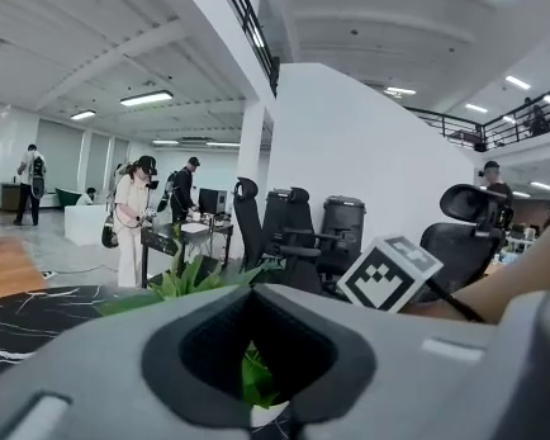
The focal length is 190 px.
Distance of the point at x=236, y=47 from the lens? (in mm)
1474 millimeters.

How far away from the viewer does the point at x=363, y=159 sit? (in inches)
127.4 inches.

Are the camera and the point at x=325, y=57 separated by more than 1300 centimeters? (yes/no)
No.

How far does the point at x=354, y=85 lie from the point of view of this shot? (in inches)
122.1 inches.

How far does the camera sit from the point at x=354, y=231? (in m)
2.587 meters.

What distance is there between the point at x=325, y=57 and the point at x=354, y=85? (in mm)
3687 millimeters.

